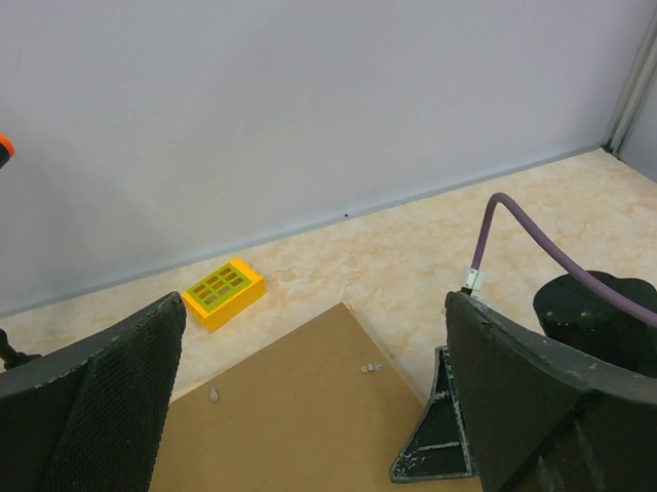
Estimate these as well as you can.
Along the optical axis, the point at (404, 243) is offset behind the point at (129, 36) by 197 mm.
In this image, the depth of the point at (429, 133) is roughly 723 mm.
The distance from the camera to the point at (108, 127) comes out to 550 mm.
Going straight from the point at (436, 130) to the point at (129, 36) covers 466 mm.
